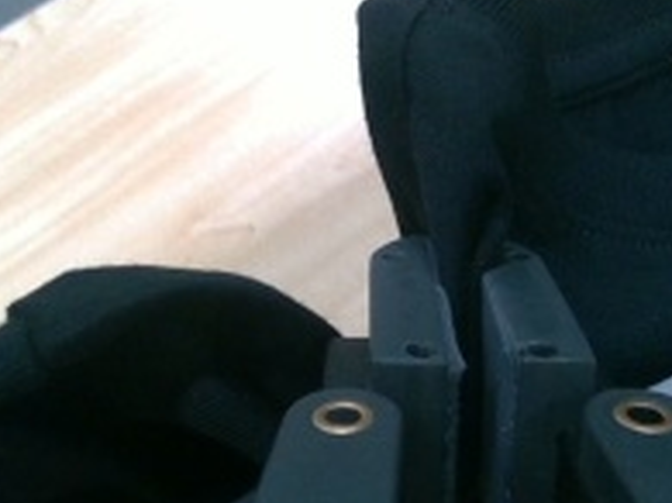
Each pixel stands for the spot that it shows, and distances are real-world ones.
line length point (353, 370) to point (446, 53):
50 mm
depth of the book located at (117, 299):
book not visible
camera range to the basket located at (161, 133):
not in the image
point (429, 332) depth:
87 mm
